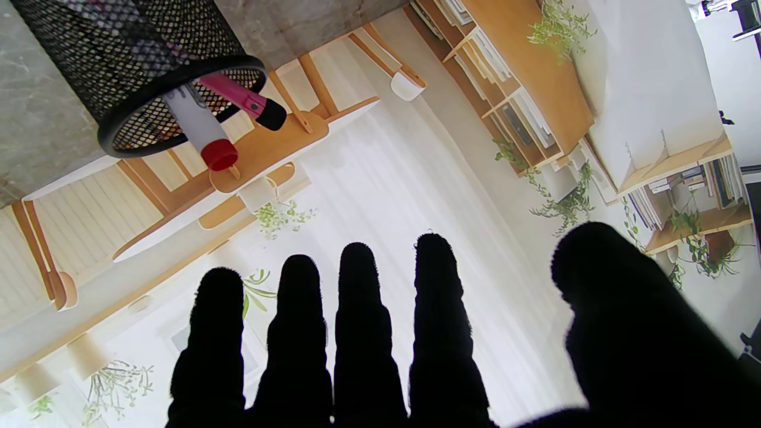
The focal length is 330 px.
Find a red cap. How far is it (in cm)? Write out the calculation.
Pixel: (217, 153)
Edge pixels: (206, 163), (234, 146)
Size in the image = sqrt((234 - 206)^2 + (163 - 146)^2) = 33 px
Physical size ≈ 1.3 cm
Distance from the camera = focal length * physical size / size in the image = 330 * 1.3 / 33 = 13.0 cm
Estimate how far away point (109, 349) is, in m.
0.403
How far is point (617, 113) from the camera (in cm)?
65.2
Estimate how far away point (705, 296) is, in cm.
74.4
